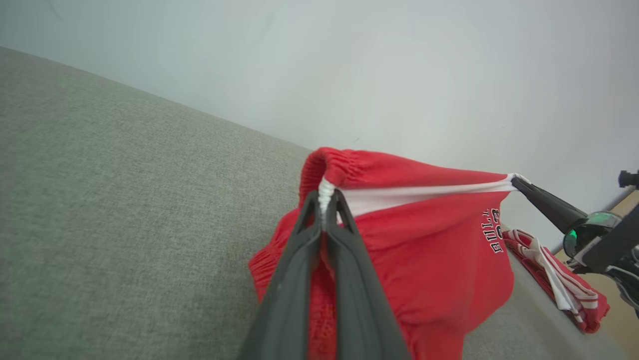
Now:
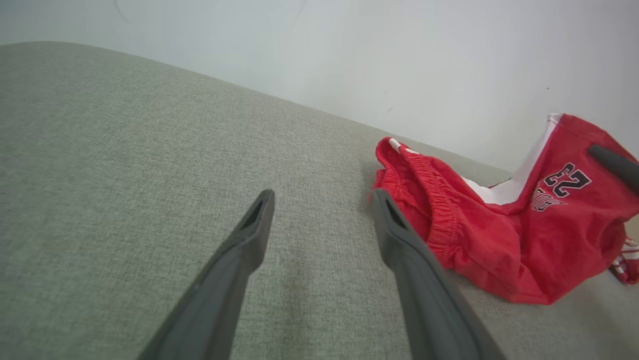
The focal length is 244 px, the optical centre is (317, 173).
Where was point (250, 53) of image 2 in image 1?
[207, 69]
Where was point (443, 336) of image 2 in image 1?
on the gripper
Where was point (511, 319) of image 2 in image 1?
out of view
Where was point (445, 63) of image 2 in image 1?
[411, 97]
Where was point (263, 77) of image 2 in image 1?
[222, 96]
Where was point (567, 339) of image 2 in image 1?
out of view
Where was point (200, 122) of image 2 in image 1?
[121, 161]
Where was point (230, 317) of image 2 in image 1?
on the gripper
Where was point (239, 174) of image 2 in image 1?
[161, 242]
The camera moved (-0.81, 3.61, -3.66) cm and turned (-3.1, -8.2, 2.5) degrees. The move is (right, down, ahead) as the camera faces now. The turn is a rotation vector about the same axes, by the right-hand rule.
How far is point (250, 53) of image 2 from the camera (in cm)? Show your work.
In image 1: (207, 69)
Lens distortion: small
Without the rotation = (207, 69) rotated by (3.1, 8.2, -2.5) degrees = (240, 63)
Disparity in x = 240 − 250 = -10 px
Pixels from centre = 240 − 317 = -77 px
Depth = (focal length × move right − pixels from centre × move ahead) / disparity = (244 × (-0.81) − (-77) × (-3.66)) / (-10) = (-197.64 − 281.82) / (-10) = -479.46 / (-10) = 47.9 cm
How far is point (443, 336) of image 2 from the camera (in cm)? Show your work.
In image 1: it moves with the camera, so can't triangulate
Depth by eye ≈ 5.4 cm
